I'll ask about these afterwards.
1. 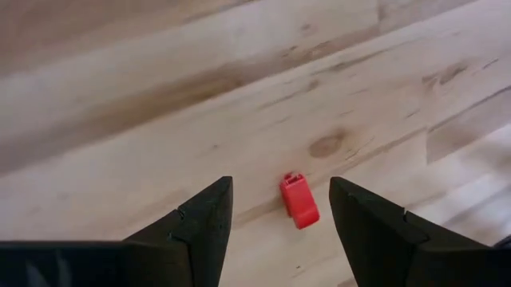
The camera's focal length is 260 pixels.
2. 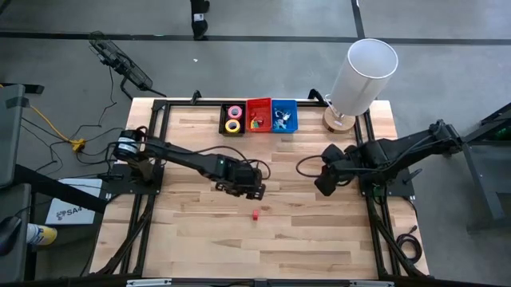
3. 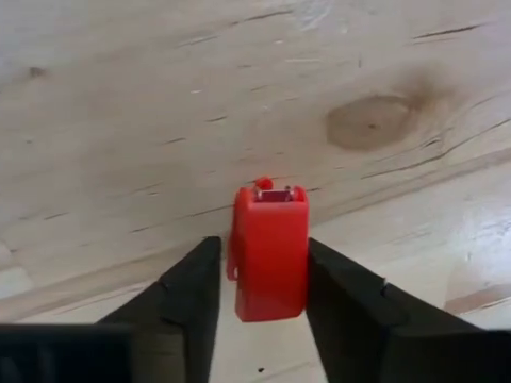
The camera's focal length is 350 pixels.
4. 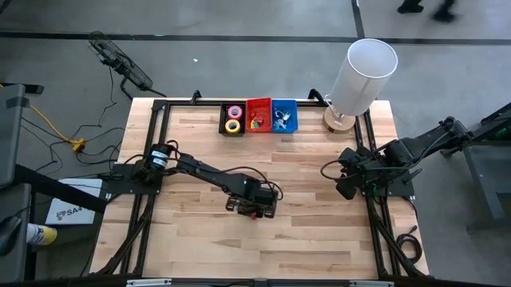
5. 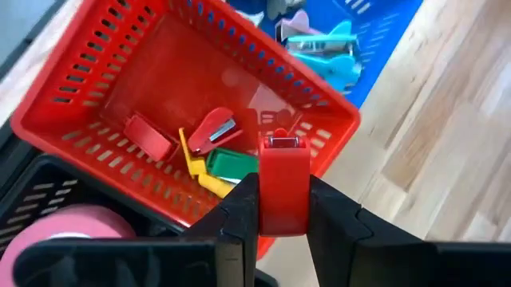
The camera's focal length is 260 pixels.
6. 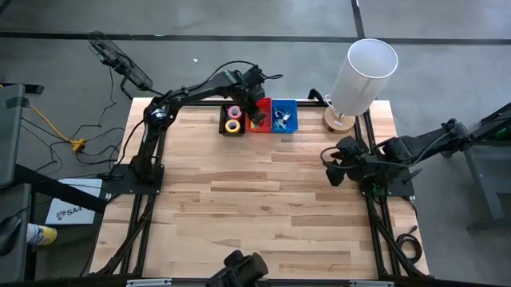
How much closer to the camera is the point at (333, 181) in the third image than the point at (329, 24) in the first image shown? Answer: 0.064 meters.
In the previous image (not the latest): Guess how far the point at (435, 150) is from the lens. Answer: 0.256 meters.
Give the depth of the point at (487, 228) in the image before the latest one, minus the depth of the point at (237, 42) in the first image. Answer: 0.123 meters.
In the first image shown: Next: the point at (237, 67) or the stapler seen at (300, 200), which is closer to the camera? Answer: The point at (237, 67).
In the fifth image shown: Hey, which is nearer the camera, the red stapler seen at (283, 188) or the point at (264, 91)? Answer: The red stapler seen at (283, 188).
